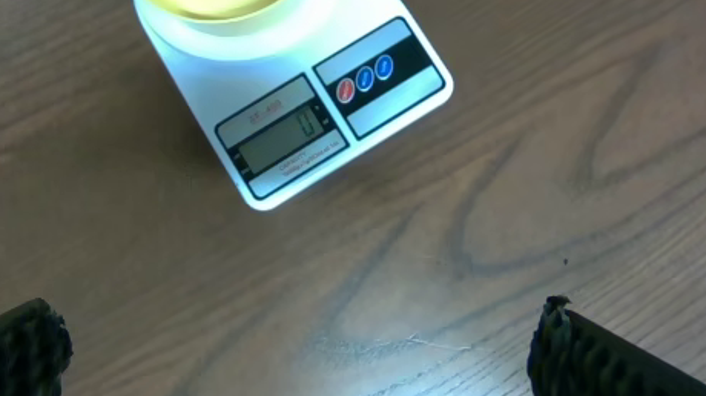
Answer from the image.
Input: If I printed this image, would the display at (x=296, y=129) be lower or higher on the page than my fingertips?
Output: higher
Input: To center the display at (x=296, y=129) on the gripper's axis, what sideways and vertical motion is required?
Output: left by 4 mm, then down by 48 mm
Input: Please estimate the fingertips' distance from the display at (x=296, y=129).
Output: roughly 225 mm
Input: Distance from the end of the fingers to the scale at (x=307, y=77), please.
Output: roughly 238 mm
